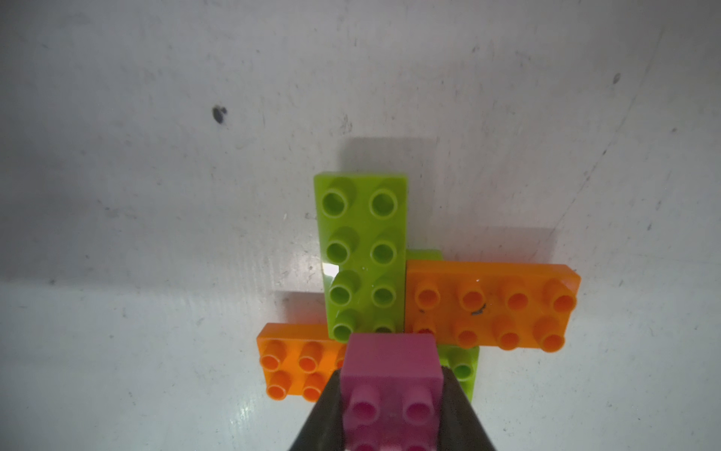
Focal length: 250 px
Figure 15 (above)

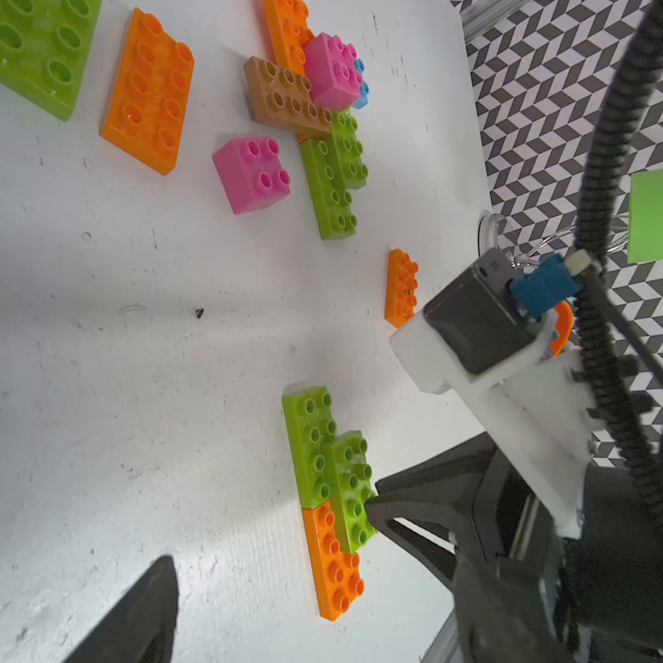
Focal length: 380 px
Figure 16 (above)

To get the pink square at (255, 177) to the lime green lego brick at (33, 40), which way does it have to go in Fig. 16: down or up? Up.
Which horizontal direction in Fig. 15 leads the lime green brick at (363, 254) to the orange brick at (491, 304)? Right.
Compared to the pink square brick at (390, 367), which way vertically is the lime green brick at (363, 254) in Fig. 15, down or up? Up.
